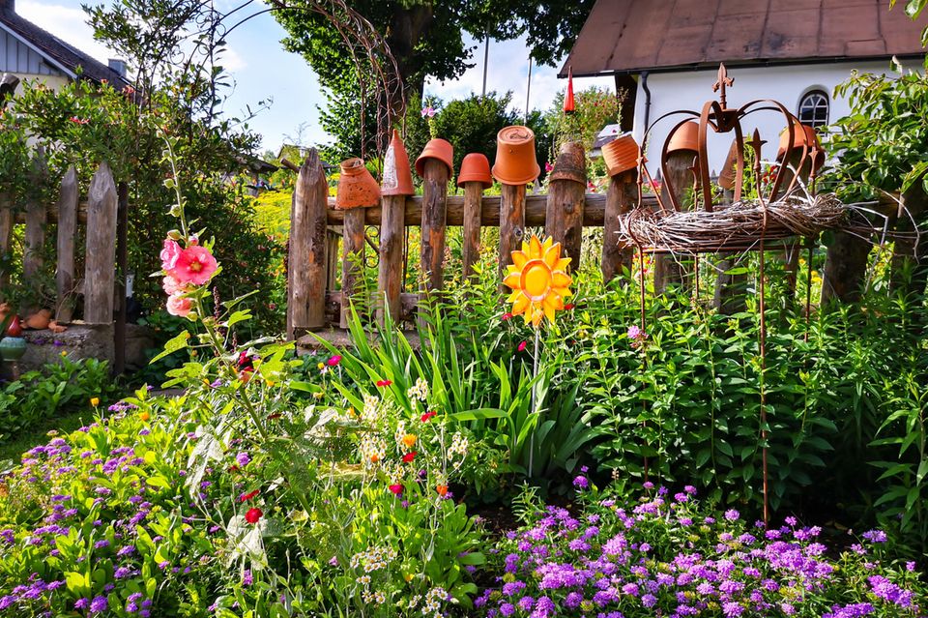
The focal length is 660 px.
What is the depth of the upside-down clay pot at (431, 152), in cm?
381.1
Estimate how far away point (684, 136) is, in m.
3.148
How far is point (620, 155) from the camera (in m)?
3.391
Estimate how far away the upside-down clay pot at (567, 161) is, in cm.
354.7
